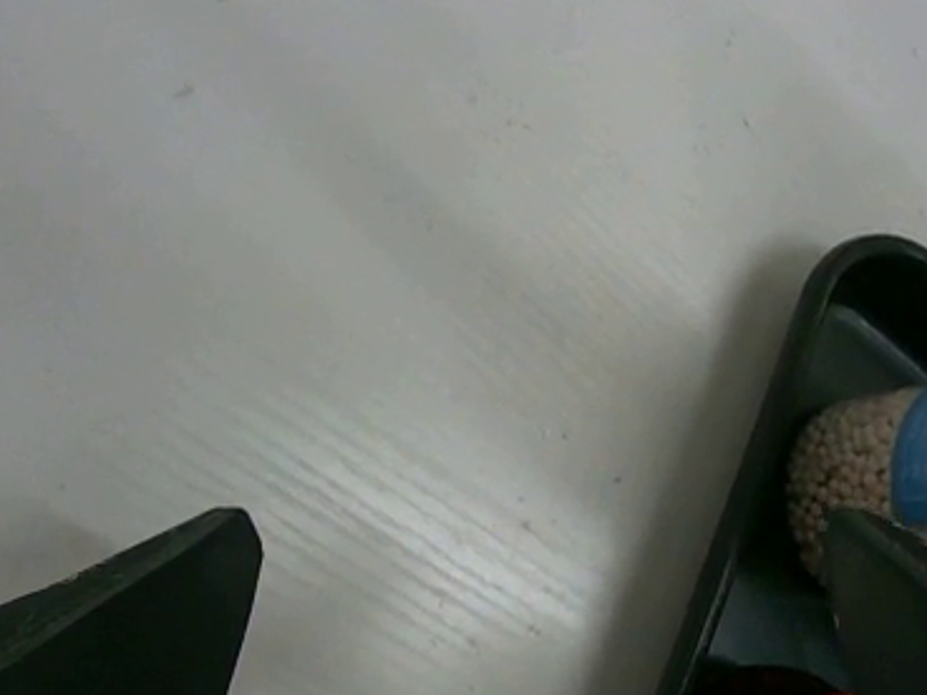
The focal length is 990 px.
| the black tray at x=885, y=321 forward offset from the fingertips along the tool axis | 0.132 metres |
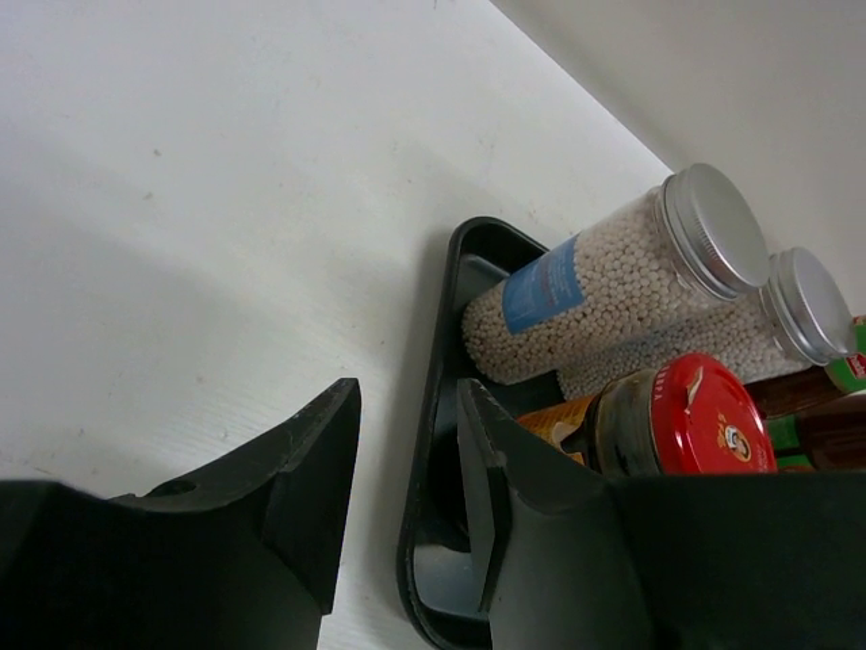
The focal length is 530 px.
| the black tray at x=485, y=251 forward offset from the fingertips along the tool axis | 0.176 metres |
